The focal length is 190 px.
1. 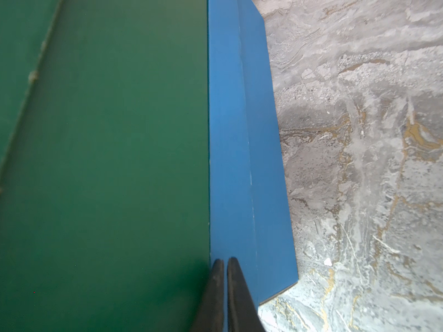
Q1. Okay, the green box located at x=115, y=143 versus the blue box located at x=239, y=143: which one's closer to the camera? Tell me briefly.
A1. The green box is closest.

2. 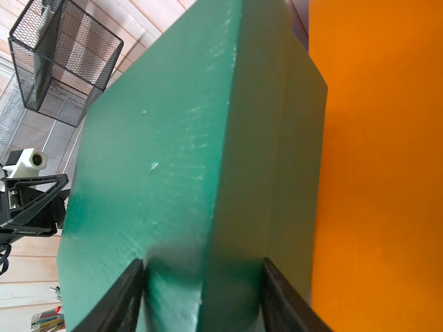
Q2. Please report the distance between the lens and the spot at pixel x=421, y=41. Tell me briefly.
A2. That's 15.7 centimetres.

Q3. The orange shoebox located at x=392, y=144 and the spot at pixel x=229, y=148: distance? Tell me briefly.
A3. Just about 14.7 centimetres.

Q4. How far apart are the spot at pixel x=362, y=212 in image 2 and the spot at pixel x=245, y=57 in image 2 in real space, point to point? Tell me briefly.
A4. approx 14.1 centimetres

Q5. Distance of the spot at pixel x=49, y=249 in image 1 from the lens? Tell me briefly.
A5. Roughly 5.4 centimetres.

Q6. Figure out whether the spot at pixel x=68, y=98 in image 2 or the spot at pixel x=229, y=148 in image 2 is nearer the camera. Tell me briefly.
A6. The spot at pixel x=229, y=148 in image 2 is closer to the camera.

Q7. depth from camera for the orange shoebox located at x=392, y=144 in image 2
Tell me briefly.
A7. About 15.0 centimetres from the camera.

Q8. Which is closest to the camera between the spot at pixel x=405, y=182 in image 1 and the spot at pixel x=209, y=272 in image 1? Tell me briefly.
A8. The spot at pixel x=209, y=272 in image 1 sits closer.

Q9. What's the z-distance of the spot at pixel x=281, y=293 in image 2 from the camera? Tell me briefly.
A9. The spot at pixel x=281, y=293 in image 2 sits about 7.4 centimetres away.

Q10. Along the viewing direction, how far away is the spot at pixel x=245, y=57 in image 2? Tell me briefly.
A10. The spot at pixel x=245, y=57 in image 2 sits about 7.2 centimetres away.

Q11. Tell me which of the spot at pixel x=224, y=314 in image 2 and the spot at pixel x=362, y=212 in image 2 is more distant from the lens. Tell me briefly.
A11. The spot at pixel x=362, y=212 in image 2, by depth.

